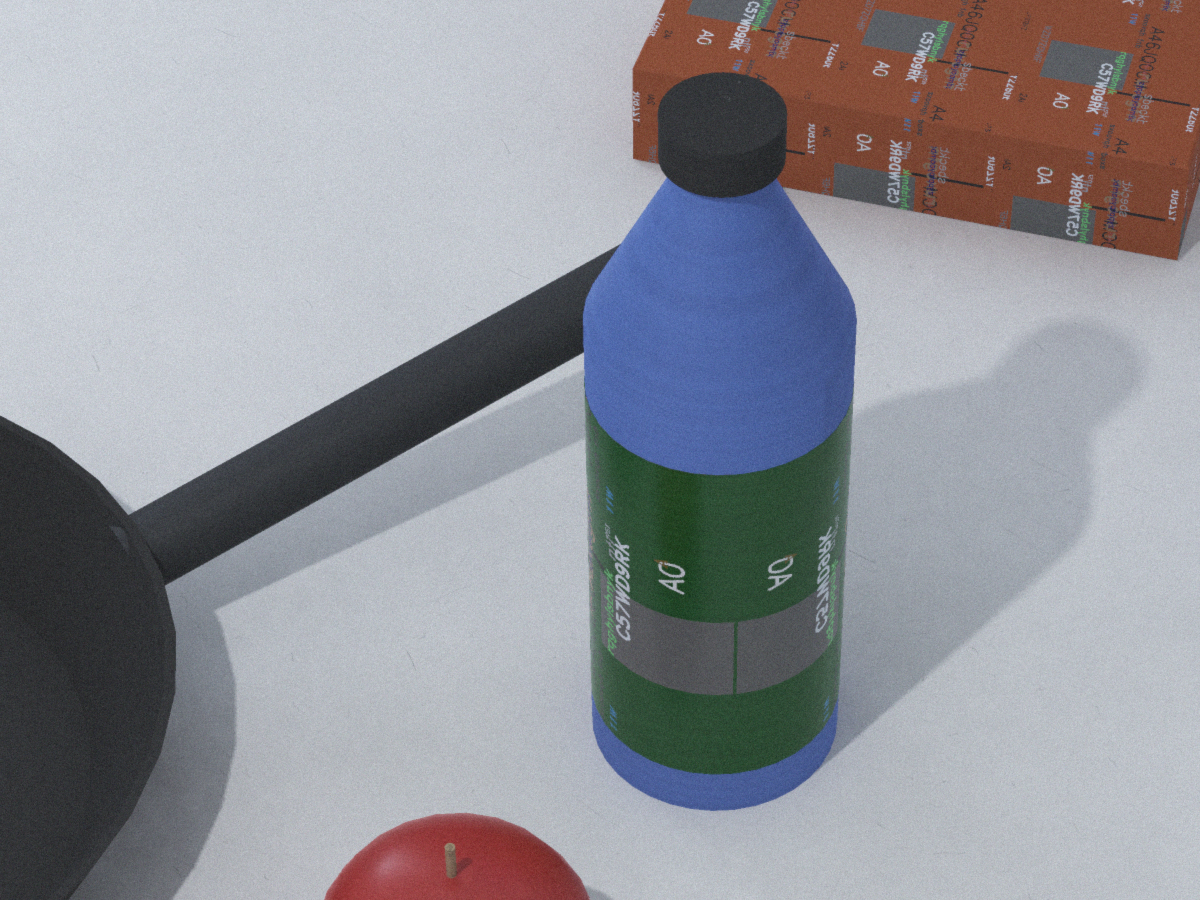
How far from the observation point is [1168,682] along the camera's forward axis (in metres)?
0.998

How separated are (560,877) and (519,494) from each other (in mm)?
195

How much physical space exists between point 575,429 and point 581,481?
0.85 inches

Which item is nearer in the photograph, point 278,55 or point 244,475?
point 244,475

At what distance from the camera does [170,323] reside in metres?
1.107

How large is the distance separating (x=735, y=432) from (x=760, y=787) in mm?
134

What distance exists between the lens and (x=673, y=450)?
87.6cm

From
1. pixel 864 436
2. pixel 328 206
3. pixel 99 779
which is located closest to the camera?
pixel 99 779

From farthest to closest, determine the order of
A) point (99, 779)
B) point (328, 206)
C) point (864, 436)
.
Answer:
1. point (328, 206)
2. point (864, 436)
3. point (99, 779)

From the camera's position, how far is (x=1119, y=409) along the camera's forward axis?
1075mm

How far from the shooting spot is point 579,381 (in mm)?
1086

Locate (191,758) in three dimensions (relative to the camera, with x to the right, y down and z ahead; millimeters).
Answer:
(-110, 83, 983)

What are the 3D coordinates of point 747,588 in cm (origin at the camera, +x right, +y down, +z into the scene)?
(3.7, 3.5, 90.8)

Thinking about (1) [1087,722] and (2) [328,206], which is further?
(2) [328,206]

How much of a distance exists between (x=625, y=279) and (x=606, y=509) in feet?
0.226

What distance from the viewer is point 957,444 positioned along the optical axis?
3.494 ft

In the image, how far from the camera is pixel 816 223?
1.136 metres

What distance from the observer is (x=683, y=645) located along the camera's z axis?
924 millimetres

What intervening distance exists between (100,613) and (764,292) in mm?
234

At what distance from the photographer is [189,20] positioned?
121.3 centimetres

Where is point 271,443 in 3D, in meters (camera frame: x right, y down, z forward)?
(-0.090, -0.002, 0.994)

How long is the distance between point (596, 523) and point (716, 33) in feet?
0.888
